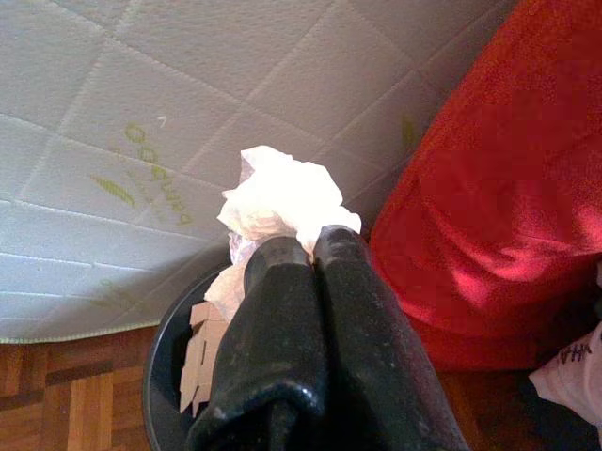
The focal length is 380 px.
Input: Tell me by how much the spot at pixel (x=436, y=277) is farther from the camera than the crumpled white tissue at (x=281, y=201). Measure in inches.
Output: Approximately 11.6 inches.
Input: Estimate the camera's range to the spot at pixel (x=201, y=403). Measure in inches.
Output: Approximately 18.7 inches.
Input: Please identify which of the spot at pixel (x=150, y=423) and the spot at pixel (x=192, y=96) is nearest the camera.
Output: The spot at pixel (x=192, y=96).
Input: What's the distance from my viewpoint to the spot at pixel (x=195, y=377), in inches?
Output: Approximately 18.7 inches.
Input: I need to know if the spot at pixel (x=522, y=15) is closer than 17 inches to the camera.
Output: Yes.
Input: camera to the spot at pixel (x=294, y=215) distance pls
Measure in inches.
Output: Approximately 3.9 inches.
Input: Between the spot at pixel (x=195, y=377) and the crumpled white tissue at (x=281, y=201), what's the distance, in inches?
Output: Approximately 17.5 inches.
